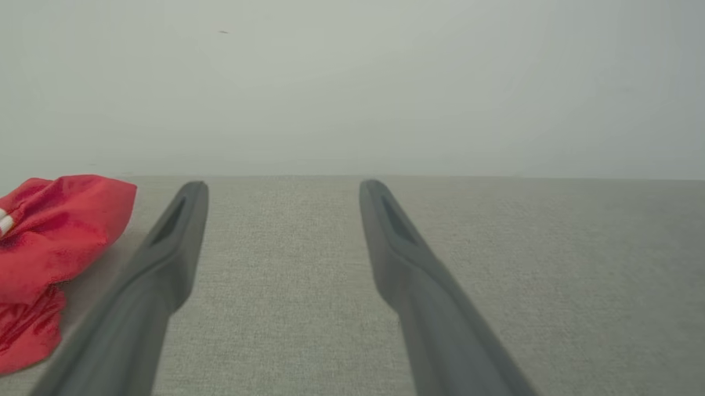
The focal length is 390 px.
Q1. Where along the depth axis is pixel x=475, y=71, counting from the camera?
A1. roughly 62.4 cm

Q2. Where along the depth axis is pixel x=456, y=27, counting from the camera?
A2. roughly 58.6 cm

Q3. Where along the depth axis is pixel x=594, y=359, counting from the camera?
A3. roughly 26.7 cm

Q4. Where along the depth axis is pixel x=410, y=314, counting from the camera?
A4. roughly 7.6 cm

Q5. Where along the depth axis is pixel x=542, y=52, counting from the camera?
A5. roughly 61.9 cm

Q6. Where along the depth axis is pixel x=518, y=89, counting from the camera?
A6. roughly 64.6 cm

